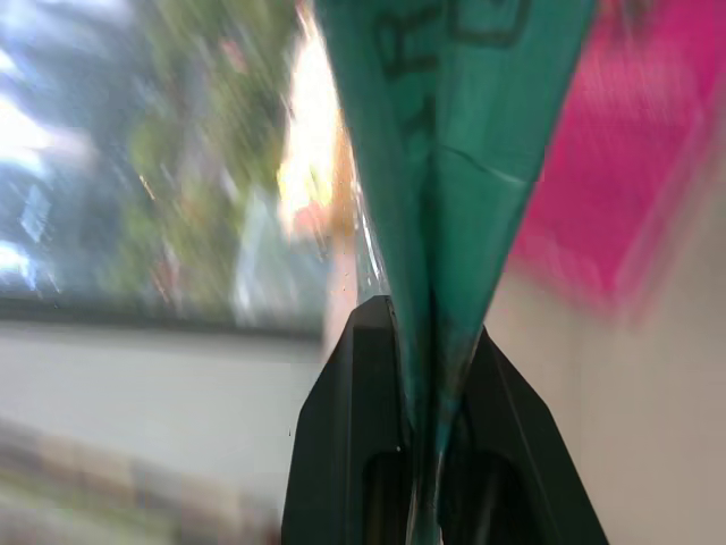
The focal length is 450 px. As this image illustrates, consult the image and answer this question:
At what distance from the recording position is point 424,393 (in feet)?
0.22

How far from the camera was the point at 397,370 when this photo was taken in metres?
0.07

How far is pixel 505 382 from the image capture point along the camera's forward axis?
68mm

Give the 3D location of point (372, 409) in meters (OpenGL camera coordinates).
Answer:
(0.001, -0.018, -0.061)

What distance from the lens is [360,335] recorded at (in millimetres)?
72

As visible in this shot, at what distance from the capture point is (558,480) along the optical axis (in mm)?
59

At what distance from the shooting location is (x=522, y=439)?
62mm

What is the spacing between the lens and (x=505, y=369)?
2.76 inches

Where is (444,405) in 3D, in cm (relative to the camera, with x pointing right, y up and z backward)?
(1.2, -1.9, -6.6)

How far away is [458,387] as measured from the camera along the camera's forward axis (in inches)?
2.57

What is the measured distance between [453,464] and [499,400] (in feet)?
0.04

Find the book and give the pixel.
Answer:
(453,170)
